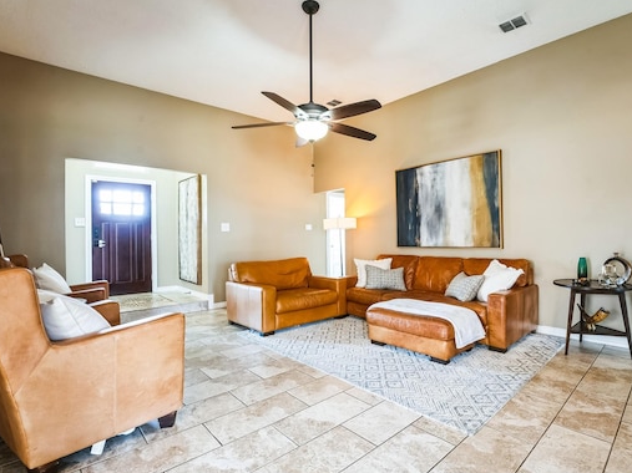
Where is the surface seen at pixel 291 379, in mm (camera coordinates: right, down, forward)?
(-179, 1092, 2615)

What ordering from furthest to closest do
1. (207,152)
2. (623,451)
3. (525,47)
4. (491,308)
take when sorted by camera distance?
(207,152), (525,47), (491,308), (623,451)

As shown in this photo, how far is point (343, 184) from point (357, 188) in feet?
1.07

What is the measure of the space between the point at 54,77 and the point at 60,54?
41 centimetres

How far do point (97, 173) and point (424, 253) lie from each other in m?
5.36

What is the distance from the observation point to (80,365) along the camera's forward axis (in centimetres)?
165

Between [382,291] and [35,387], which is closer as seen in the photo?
[35,387]

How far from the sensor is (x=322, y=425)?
6.39 feet

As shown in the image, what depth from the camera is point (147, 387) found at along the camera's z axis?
186 centimetres

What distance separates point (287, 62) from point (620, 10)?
10.7 ft

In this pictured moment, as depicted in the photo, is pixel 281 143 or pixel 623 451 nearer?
pixel 623 451

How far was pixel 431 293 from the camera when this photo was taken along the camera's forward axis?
3980 mm

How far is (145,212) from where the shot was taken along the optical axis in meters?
6.48

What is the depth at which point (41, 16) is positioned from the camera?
11.2 feet

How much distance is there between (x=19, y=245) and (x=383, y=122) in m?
4.85

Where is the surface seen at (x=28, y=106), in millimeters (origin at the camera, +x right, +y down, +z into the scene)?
(-3194, -1452, 4189)

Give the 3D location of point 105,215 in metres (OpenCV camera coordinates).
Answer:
(-3.47, -0.33, 6.07)

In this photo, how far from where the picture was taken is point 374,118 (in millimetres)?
5400

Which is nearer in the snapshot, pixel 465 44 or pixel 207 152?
pixel 465 44

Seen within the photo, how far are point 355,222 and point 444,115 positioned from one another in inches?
79.5

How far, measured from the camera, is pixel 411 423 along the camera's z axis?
190 cm

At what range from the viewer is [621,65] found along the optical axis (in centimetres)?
301

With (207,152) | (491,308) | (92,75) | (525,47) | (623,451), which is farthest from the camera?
(207,152)
